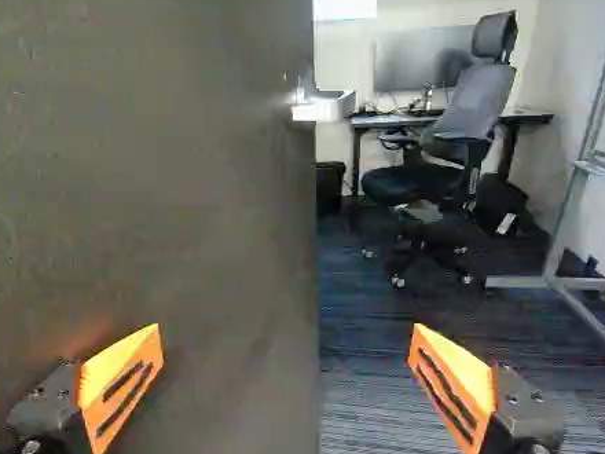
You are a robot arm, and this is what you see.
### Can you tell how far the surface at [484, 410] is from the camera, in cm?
Approximately 11.6 cm.

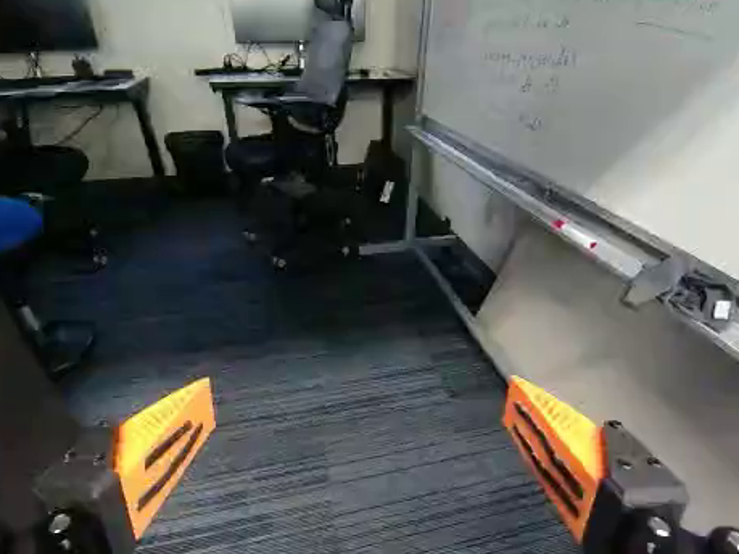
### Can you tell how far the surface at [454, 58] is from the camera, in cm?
Approximately 136.7 cm.

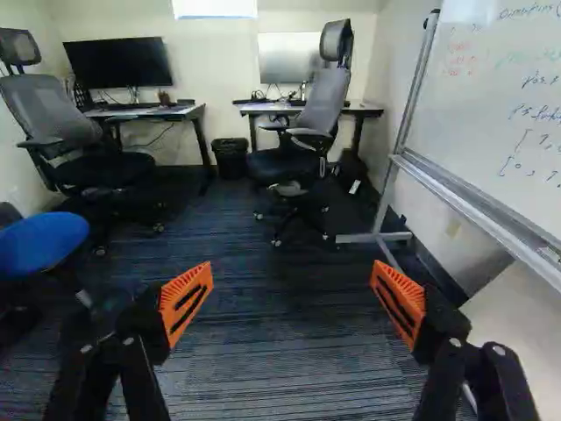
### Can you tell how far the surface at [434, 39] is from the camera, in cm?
Approximately 81.1 cm.

